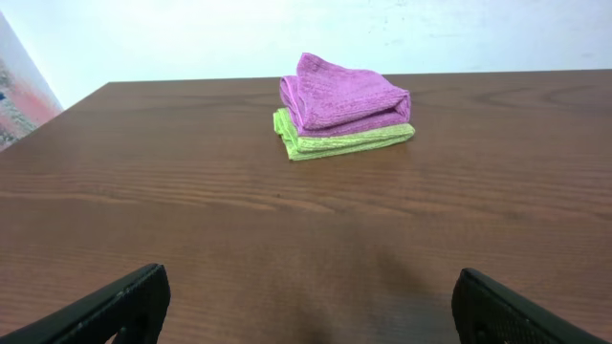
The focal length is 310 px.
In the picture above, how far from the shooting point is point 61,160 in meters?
0.43

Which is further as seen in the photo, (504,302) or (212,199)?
(212,199)

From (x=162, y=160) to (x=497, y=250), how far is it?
39.3cm

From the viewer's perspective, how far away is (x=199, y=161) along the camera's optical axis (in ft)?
1.32

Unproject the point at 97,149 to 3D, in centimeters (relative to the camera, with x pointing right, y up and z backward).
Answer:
(-30.6, 3.4, -44.7)

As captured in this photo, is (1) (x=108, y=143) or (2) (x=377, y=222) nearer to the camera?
(2) (x=377, y=222)

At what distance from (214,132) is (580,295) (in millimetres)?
434

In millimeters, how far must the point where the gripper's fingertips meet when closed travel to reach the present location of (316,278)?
170

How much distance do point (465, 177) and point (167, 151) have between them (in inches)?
14.81

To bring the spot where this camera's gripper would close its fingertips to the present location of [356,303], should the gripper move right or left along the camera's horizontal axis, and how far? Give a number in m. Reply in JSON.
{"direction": "right", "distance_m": 0.038}

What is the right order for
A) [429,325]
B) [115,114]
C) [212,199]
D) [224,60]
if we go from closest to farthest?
[429,325] → [212,199] → [115,114] → [224,60]

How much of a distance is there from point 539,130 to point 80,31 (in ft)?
2.75

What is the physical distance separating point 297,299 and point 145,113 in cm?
43.9

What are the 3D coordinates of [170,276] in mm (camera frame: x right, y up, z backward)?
(-120, -91, -270)

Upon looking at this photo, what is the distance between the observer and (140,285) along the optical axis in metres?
0.08

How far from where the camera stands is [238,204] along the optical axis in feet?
1.09

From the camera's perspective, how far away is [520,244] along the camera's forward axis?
10.38 inches

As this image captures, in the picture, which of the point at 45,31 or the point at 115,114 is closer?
the point at 115,114

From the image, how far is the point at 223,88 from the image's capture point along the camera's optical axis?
1.901 ft

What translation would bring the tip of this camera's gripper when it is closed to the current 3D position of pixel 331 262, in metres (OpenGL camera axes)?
(0.021, -0.043, -0.172)

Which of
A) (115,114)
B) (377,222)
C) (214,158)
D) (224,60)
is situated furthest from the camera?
(224,60)

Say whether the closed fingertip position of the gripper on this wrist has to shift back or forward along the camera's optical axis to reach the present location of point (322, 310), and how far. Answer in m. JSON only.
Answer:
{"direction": "forward", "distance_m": 0.140}

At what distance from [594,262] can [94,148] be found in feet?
1.93

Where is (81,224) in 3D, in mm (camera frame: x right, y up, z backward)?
(-242, -55, -330)

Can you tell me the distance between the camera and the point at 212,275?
26.7 cm

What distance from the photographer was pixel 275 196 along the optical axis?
0.34m

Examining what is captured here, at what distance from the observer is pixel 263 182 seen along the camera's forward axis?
0.36 metres
